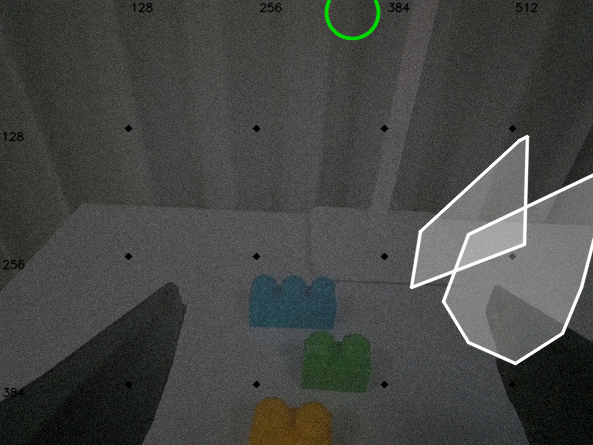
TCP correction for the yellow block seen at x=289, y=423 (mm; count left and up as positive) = 15, -206
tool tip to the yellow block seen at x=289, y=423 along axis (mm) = 92
